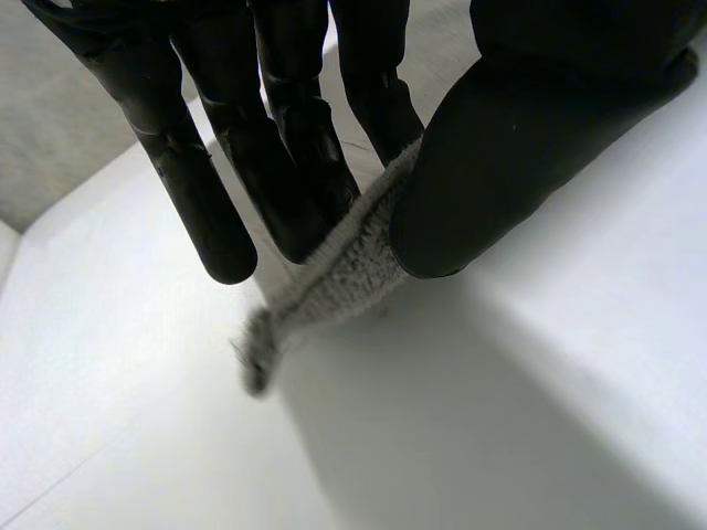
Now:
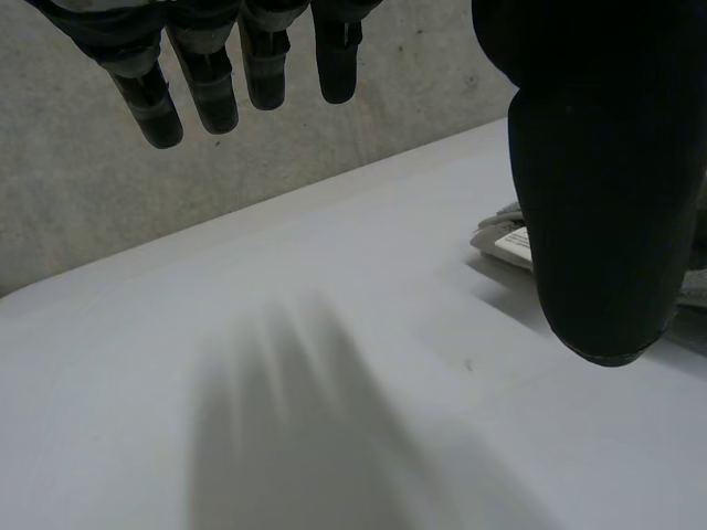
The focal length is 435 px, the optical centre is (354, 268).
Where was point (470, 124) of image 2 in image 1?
out of view
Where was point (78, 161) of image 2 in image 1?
[37, 77]
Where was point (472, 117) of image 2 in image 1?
out of view
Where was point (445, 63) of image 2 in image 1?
out of view
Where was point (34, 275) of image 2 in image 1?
[46, 201]
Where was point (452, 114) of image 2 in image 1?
out of view
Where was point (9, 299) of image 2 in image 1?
[36, 227]
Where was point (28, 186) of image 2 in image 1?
[0, 115]
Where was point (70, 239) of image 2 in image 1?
[63, 158]
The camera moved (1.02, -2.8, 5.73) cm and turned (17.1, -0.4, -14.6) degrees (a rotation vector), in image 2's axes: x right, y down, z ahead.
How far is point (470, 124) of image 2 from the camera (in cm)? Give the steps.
In image 1: out of view, so can't triangulate
Estimated depth ≈ 73.8 cm
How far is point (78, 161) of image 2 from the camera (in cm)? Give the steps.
In image 1: (37, 77)
Lens distortion: small
With the camera's turn undone = (37, 77) rotated by (-17.1, 0.4, 14.6) degrees = (110, 153)
Disparity in x = 110 − 78 = 32 px
Pixels from centre = 110 − 354 = -244 px
Depth = (focal length × move right − pixels from centre × move ahead) ÷ disparity = (435 × 1.02 − (-244) × 5.73) ÷ 32 = (443.7 − (-1398.12)) ÷ 32 = 1841.82 ÷ 32 = 57.6 cm
